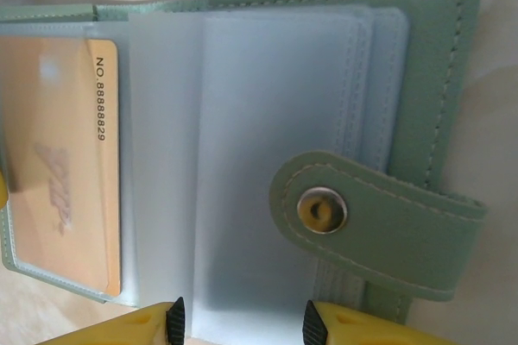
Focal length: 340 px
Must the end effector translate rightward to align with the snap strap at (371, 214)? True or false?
True

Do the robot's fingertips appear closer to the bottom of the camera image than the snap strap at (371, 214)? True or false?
True

